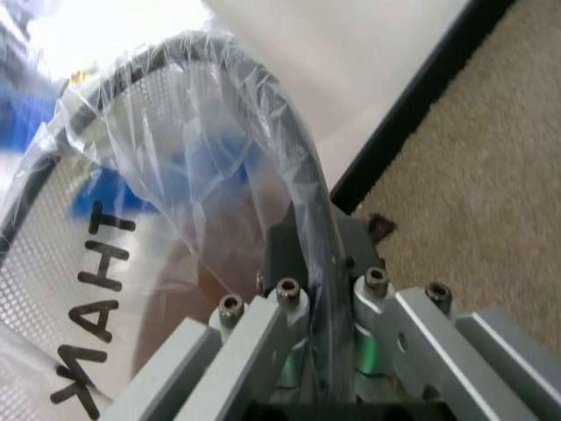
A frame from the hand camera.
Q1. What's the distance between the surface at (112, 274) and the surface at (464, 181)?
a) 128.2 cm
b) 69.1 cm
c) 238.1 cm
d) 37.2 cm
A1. d)

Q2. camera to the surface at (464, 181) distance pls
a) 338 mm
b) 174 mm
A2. a)

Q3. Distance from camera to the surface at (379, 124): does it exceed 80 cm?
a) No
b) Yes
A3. a)

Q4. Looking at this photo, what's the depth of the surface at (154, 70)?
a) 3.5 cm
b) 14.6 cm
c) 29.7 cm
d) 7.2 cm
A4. b)

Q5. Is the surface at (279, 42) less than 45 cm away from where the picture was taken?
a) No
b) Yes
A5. b)

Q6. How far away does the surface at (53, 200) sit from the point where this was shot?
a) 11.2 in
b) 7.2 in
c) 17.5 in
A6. b)

